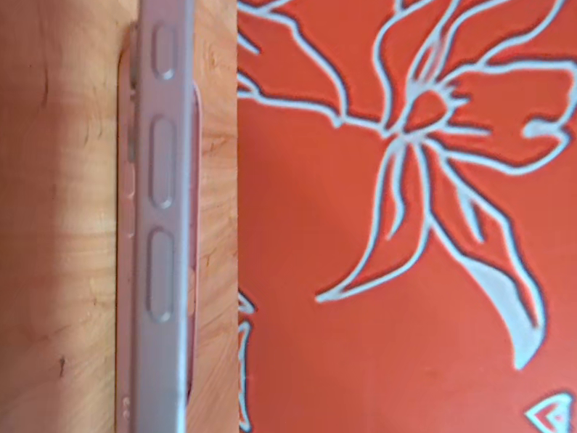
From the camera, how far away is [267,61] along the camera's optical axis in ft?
1.59

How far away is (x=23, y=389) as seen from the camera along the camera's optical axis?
0.370 ft

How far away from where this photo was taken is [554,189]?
478 mm

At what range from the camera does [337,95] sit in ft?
1.58

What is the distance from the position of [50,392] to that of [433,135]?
0.41 meters

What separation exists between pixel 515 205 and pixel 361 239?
12.0 centimetres

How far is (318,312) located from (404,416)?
0.12 m

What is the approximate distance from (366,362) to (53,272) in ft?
1.35

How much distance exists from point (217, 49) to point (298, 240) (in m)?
0.21

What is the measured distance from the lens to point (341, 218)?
1.610 feet

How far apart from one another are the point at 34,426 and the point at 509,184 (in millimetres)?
440

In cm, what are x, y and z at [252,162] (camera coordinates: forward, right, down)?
(49.2, -3.9, -4.9)

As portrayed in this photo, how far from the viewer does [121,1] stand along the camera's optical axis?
17.6 centimetres

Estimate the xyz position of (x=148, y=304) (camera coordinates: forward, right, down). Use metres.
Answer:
(0.065, -0.019, 0.011)

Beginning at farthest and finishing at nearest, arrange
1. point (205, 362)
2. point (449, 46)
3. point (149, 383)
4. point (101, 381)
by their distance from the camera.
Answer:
point (449, 46) > point (205, 362) > point (101, 381) > point (149, 383)

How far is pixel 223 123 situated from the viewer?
356 millimetres

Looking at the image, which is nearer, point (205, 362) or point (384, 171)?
point (205, 362)

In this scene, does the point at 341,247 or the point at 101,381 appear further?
the point at 341,247

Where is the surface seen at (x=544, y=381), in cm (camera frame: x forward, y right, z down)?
(48.9, 20.1, 13.1)

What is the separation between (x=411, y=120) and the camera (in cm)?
48.1

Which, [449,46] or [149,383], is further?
[449,46]

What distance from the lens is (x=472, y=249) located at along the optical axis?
48.5 cm

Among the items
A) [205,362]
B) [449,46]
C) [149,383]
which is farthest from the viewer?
[449,46]
